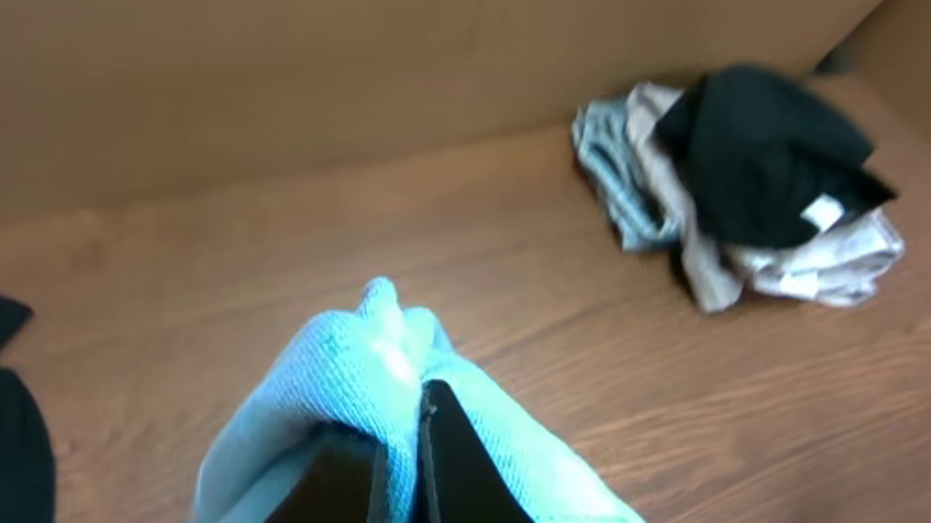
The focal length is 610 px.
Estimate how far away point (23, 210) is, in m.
0.63
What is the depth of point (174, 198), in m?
0.69
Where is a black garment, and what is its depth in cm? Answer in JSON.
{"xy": [769, 150], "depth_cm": 61.2}
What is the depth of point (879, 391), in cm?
64.3
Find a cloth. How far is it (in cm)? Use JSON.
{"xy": [647, 230], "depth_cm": 68.4}
